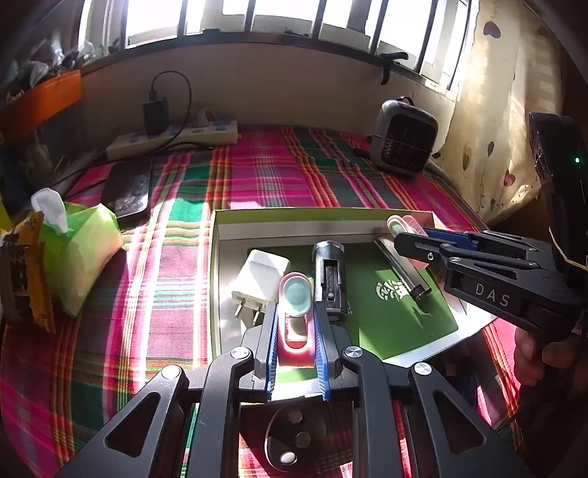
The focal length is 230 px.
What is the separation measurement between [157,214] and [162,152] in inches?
6.90

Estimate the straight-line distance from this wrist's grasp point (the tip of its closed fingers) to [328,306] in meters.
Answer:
0.030

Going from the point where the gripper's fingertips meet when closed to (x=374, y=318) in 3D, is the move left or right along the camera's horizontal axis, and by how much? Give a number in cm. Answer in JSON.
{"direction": "right", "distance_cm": 6.6}

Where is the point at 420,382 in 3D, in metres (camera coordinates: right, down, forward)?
(0.042, 0.044, 0.057)

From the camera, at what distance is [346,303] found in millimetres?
155

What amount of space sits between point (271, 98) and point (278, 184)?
0.267m

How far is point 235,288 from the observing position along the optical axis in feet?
0.490

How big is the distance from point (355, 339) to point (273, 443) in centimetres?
9.5

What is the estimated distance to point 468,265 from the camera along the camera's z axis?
93mm

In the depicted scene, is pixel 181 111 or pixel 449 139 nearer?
pixel 181 111

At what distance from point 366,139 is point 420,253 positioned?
0.443 m

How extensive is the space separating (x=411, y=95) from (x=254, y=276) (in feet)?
1.925

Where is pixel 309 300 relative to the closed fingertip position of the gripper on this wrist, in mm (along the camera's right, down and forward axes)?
(8, -10, -19)

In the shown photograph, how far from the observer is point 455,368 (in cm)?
13.9

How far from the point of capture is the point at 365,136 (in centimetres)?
49.3

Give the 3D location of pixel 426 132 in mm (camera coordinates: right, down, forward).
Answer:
(233, -205, 305)

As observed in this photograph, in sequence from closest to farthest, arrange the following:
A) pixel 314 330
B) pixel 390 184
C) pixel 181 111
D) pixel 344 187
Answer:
pixel 314 330 < pixel 344 187 < pixel 390 184 < pixel 181 111

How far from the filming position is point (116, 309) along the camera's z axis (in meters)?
0.137

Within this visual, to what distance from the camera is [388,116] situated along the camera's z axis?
0.302 metres

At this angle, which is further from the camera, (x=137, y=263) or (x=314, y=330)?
(x=137, y=263)

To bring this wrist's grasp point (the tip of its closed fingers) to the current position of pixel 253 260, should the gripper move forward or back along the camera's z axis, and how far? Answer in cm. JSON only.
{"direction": "forward", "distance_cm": 3.5}

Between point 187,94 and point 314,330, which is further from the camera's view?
point 187,94

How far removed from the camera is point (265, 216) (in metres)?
0.191

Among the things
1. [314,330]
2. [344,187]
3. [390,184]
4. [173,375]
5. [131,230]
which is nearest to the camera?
[173,375]

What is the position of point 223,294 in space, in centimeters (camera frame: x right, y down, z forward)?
(-5.3, 3.4, 16.4)

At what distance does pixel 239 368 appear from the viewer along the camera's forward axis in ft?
0.231

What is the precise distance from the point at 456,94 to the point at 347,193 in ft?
1.741
